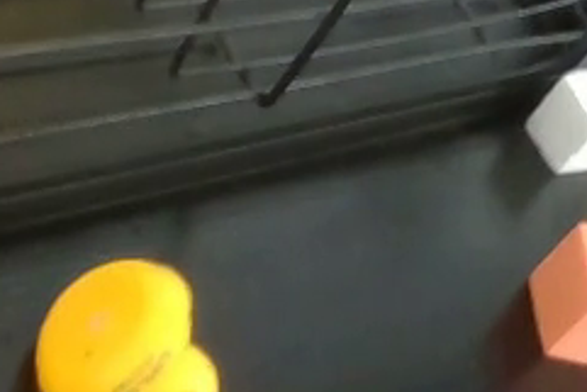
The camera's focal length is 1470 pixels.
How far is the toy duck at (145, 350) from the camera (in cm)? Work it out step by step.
Physical size ≈ 5.1 cm
Edges: (46, 314), (215, 376)
Size in pixels = sqrt((215 - 46)^2 + (376 - 314)^2) = 180 px
Depth = focal length * physical size / size in pixels = 1470 * 5.1 / 180 = 41.6 cm
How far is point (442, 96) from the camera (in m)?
0.585
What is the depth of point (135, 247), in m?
0.477
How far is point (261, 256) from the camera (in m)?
0.503
